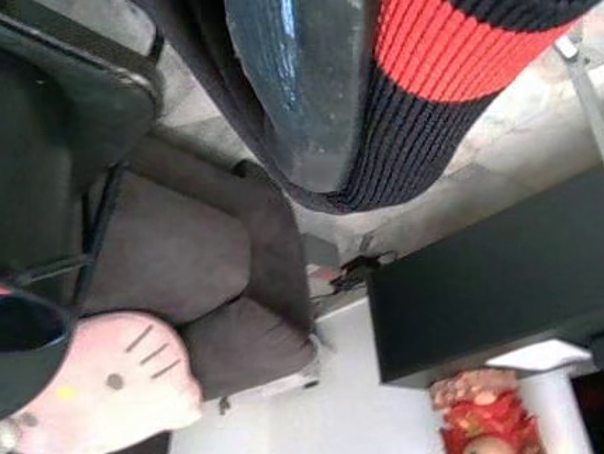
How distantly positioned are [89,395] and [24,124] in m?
0.70

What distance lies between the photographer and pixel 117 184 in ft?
2.87

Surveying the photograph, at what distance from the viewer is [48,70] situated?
65.7 cm

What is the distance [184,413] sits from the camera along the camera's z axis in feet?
4.10

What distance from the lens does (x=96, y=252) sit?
871mm

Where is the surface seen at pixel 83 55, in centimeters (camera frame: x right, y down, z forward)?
(-24.7, -19.5, 65.4)

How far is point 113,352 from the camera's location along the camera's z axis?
1.12 meters

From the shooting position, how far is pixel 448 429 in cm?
155.2

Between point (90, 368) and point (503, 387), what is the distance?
1027mm

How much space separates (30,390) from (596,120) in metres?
0.88

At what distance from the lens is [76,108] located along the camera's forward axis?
0.71 m

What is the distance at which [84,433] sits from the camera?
1.18m

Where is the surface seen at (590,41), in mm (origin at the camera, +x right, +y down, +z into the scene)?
(625, -403, 1180)

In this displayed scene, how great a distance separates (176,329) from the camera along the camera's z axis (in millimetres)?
1270

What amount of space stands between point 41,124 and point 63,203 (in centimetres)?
9.0

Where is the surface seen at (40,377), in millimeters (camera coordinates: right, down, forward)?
(-373, 214, 822)
